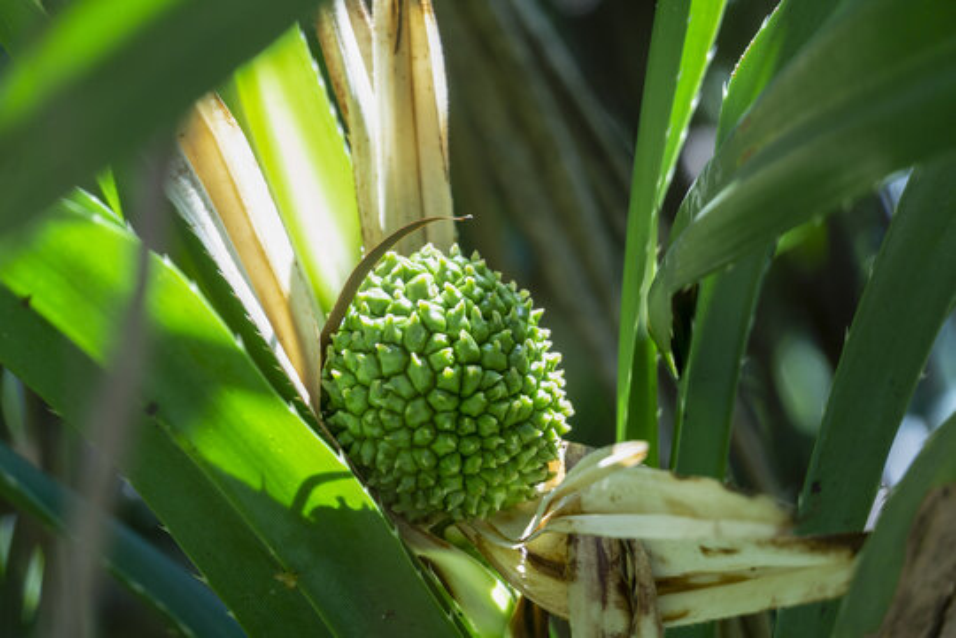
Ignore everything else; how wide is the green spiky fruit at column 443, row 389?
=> around 13.2 centimeters
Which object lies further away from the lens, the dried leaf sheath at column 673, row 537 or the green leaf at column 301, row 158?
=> the green leaf
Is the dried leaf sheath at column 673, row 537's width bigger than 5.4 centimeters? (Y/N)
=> Y
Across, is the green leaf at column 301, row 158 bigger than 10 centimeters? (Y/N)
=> N
